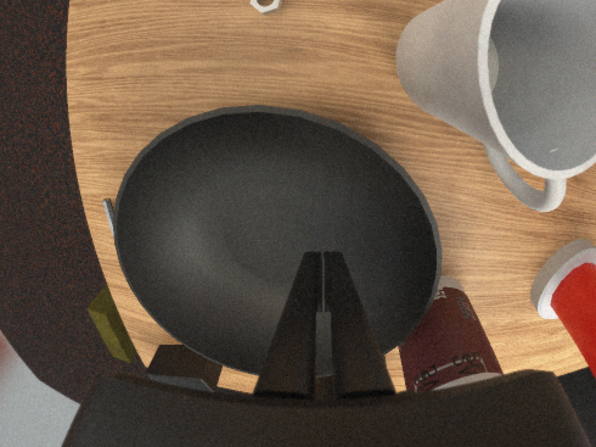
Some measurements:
the block left or right of hand = Left
the bowl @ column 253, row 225 distance (gripper tips) = 82 millimeters
the block vertical offset from gripper line, end-effector frame = 176 millimeters down
the mug @ column 530, row 70 side-to-side offset from the gripper axis = 109 millimeters to the right
the spot at column 517, row 206 separation from fingertips = 162 millimeters
